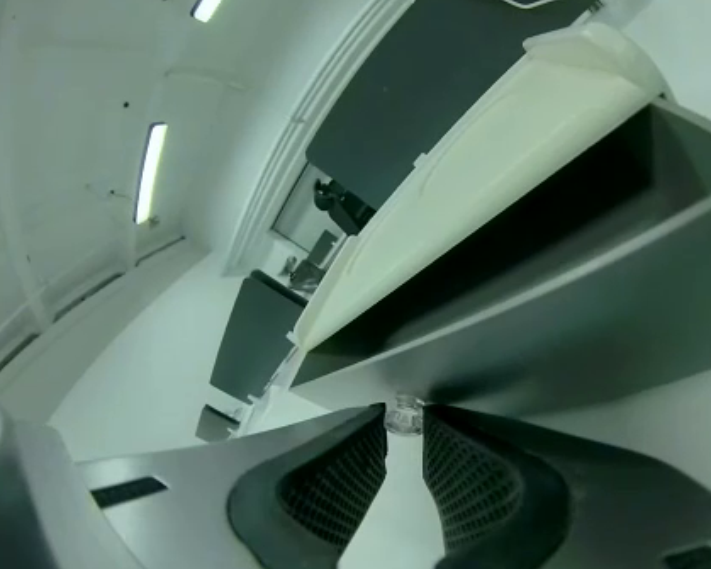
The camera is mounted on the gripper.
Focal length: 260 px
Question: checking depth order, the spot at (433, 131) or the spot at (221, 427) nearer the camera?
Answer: The spot at (433, 131)

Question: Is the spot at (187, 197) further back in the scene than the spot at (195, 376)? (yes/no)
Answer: Yes

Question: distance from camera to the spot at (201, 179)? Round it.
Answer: 3.5 m

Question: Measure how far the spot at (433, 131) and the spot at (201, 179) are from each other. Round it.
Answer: 4.2 m

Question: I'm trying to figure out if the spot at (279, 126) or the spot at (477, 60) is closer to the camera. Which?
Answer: The spot at (477, 60)

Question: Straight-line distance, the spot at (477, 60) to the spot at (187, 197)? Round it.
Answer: 4.5 m

